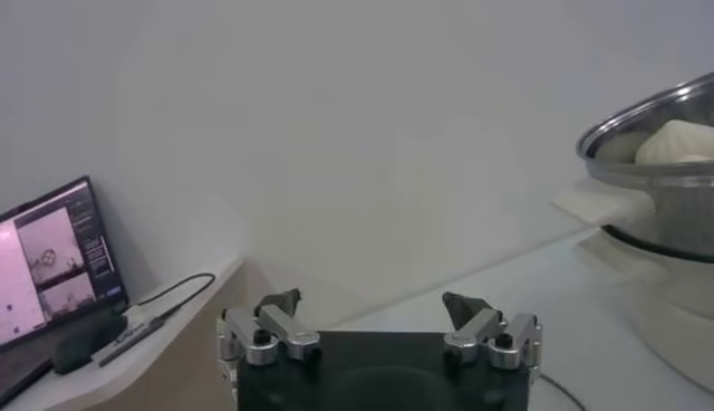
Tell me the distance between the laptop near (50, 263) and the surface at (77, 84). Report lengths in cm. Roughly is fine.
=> 33 cm
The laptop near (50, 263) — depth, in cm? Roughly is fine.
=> 68 cm
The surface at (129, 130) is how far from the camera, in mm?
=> 659 mm
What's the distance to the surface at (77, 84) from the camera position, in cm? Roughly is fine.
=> 65 cm
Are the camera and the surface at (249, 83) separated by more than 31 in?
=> nope
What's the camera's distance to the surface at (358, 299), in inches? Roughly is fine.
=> 28 in
